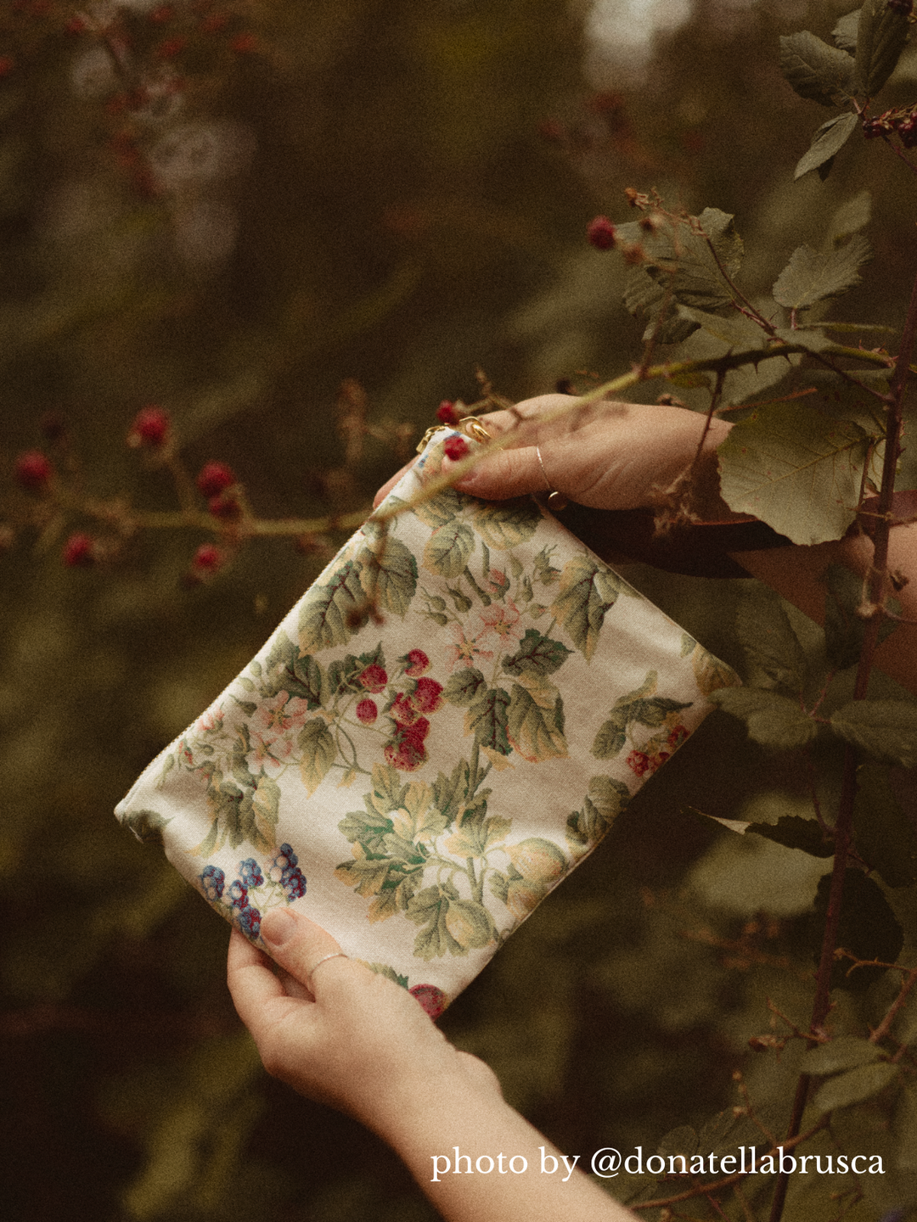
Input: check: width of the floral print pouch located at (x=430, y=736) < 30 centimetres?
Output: Yep
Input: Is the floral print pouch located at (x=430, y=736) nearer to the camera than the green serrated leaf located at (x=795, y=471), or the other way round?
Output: green serrated leaf
